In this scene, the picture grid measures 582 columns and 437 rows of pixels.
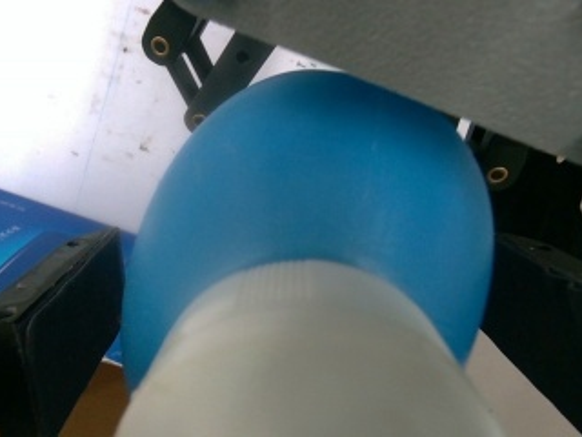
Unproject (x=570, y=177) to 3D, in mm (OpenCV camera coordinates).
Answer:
(284, -42, 425)

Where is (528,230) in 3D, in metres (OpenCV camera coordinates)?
(0.245, 0.012, 0.430)

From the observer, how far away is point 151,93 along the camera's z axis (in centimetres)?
30.8

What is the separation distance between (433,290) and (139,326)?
0.053 meters

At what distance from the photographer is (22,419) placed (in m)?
0.061

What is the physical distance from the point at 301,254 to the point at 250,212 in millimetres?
11

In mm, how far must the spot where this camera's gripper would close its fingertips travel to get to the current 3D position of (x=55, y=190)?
292

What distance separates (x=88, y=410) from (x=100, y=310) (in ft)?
0.786

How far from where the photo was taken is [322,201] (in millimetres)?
64

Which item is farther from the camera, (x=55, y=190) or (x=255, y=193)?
(x=55, y=190)

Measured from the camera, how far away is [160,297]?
6.8cm

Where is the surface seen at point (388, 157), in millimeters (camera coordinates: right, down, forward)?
(16, -10, 68)

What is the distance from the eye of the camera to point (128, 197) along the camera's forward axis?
33.0cm

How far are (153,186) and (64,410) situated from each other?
10.97 inches

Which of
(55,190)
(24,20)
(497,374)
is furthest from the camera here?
(497,374)

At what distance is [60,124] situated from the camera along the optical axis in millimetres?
308

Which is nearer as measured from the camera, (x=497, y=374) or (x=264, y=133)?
(x=264, y=133)

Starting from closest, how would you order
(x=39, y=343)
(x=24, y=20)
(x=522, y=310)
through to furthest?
(x=39, y=343) → (x=522, y=310) → (x=24, y=20)

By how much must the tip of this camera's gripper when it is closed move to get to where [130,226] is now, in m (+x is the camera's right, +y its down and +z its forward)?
(-0.142, 0.000, 0.224)

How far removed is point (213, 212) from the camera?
67 mm

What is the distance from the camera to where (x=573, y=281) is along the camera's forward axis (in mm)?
76

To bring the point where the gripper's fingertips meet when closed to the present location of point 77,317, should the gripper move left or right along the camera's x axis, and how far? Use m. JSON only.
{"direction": "left", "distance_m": 0.042}

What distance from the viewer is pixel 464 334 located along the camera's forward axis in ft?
0.248

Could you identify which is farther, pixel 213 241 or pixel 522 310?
pixel 522 310

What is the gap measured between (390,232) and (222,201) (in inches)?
1.10

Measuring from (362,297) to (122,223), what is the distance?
0.325 metres

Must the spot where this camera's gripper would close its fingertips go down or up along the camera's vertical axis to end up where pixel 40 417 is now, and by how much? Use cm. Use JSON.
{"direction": "down", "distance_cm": 2.6}
